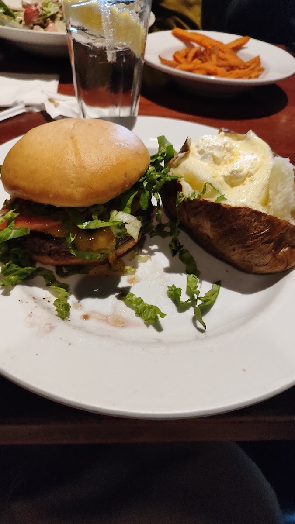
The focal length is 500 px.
The distance between the camera and the bottom bun @ (80, 260) comes out to 37.3 cm.
